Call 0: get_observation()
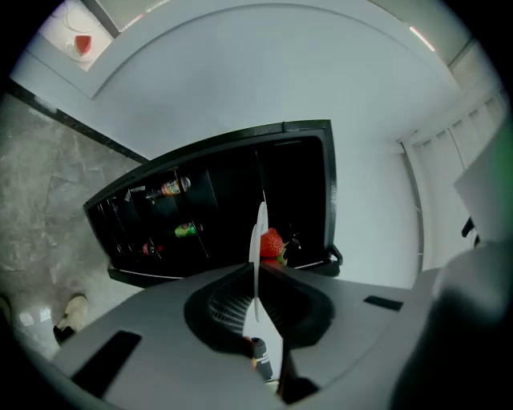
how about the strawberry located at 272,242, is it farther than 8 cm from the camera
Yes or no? yes
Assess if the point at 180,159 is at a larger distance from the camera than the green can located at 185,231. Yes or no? no
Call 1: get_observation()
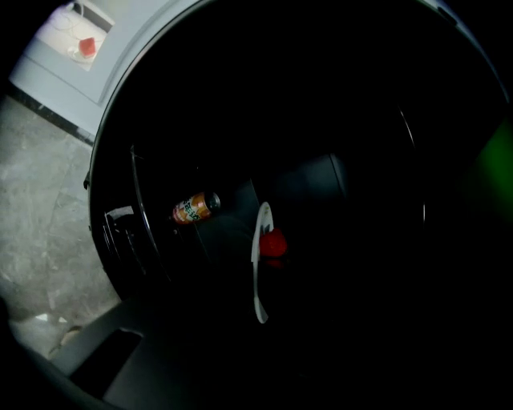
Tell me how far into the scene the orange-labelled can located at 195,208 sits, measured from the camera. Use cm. 25.4 cm
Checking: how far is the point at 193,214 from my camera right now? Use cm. 25.8 cm
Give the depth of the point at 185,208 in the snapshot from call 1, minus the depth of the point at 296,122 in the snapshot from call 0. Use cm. 5.0 cm
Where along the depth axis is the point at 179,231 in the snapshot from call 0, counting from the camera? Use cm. 47.5 cm
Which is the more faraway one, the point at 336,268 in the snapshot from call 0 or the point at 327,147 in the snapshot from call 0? the point at 336,268 in the snapshot from call 0
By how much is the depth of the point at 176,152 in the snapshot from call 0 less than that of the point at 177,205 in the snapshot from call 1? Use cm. 4.0 cm
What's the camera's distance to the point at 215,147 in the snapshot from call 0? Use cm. 23.1 cm
